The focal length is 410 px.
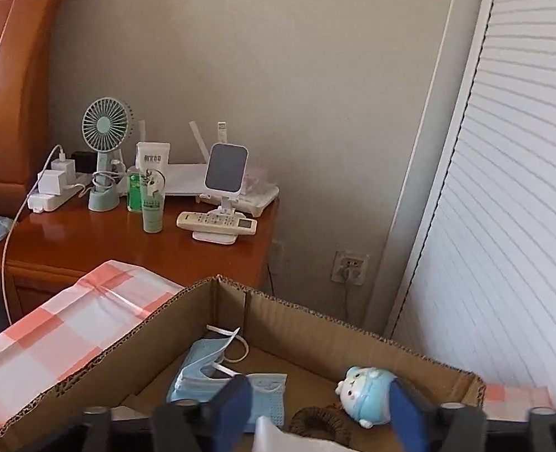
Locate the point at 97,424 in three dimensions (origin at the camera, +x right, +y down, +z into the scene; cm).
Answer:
(-4.3, 4.3, 8.0)

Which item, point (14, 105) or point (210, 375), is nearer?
point (210, 375)

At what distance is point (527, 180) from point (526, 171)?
0.047 feet

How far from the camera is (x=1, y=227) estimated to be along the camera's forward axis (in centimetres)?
69.5

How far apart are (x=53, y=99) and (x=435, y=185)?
0.91 metres

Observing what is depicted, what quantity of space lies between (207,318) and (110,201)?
0.49m

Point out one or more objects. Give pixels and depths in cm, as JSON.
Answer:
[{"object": "green desk fan", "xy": [108, 131], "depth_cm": 71.2}]

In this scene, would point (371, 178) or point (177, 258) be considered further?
point (371, 178)

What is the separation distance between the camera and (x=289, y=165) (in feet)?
3.01

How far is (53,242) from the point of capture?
636mm

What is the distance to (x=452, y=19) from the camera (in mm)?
732

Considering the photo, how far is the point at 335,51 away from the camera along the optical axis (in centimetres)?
80.4

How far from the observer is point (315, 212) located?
961mm

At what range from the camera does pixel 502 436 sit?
74mm

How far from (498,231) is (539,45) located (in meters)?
0.30

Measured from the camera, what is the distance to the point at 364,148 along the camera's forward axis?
2.910 feet

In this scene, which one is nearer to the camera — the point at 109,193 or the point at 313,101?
the point at 109,193

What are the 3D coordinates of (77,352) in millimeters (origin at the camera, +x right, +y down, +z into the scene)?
(-196, 113, 354)
